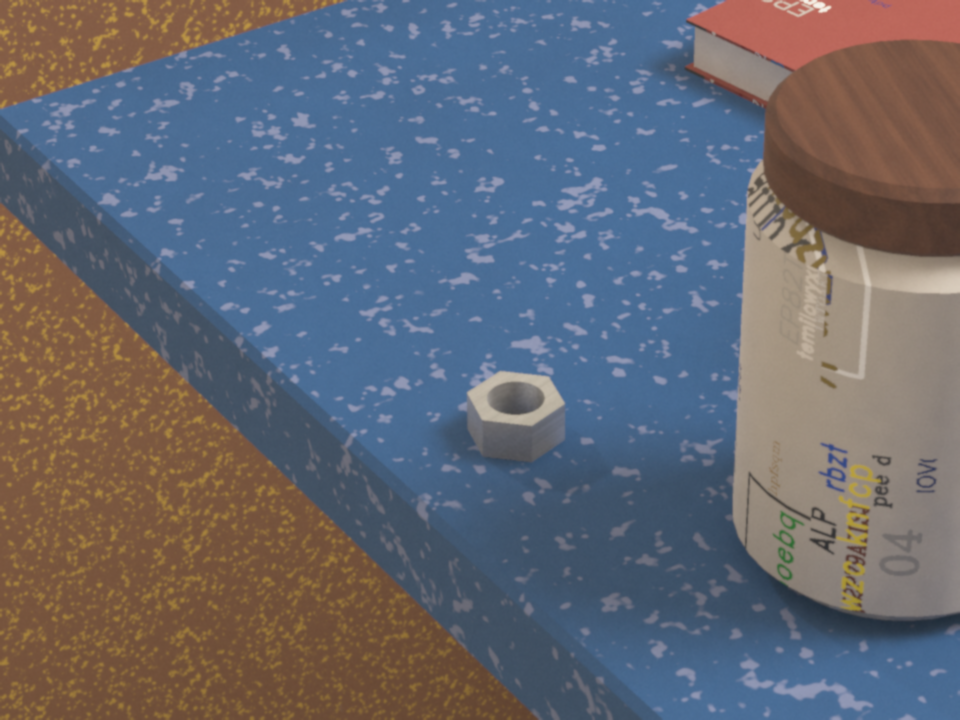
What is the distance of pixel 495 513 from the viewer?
619 millimetres

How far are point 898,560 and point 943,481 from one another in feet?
0.068

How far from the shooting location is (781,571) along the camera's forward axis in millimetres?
588

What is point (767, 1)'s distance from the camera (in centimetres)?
78.1

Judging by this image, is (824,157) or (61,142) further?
(61,142)

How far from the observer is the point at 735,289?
69.1cm

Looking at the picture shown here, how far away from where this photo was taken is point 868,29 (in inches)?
30.19

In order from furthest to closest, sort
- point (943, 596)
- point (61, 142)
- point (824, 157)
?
point (61, 142), point (943, 596), point (824, 157)

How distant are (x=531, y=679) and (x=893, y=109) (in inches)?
5.65

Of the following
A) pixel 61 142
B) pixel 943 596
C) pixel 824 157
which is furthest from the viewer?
pixel 61 142

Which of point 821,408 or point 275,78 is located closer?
point 821,408

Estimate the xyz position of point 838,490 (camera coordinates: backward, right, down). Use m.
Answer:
(-0.567, 0.071, 0.026)

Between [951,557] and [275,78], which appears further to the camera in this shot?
[275,78]

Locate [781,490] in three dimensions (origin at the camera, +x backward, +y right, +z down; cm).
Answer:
(-57.7, 6.1, 2.6)

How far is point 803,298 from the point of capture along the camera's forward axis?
54.9 centimetres

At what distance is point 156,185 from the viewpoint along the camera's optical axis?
0.735m

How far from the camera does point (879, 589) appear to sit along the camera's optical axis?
57.7 centimetres

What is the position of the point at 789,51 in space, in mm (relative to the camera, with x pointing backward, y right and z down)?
(-757, 82, -81)

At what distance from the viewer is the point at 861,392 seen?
552 millimetres

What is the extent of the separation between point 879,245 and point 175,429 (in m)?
0.751

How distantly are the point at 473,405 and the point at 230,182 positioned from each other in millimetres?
130

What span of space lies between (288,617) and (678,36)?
24.03 inches

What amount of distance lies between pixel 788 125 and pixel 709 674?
0.367ft
